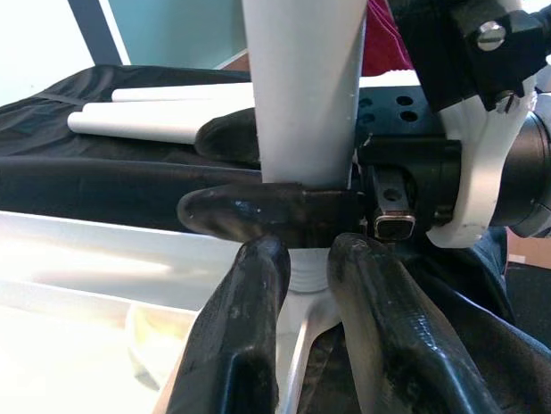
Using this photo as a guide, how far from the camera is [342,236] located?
0.338ft

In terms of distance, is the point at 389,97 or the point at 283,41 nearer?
the point at 283,41

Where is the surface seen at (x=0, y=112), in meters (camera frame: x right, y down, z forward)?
(-0.458, -0.157, 0.591)

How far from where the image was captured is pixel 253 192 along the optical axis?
126mm

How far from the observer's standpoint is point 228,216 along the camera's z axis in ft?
0.418

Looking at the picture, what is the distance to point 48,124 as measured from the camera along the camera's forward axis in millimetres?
557

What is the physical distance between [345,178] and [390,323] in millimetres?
70

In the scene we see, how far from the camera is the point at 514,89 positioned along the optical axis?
0.278 feet

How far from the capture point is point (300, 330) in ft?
0.541

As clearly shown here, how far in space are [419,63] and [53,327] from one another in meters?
0.220

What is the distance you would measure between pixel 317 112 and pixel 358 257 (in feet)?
0.154

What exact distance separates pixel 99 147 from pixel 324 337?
414 millimetres

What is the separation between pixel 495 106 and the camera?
0.090 meters

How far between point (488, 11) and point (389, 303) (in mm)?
67

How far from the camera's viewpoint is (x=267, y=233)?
0.127 meters

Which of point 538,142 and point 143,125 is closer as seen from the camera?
point 538,142

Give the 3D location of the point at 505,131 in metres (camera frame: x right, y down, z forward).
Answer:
(0.066, -0.022, 0.102)

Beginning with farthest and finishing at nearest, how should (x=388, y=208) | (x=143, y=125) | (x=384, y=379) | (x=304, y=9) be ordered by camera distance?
(x=143, y=125) > (x=388, y=208) > (x=304, y=9) > (x=384, y=379)

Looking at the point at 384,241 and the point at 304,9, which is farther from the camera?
the point at 384,241

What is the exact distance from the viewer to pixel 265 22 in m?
0.093

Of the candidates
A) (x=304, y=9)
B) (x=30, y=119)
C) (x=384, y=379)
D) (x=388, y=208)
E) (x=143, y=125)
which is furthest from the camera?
(x=30, y=119)

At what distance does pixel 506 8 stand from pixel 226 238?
10.7cm

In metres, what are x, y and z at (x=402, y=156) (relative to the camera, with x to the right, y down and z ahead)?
(0.042, -0.017, 0.118)
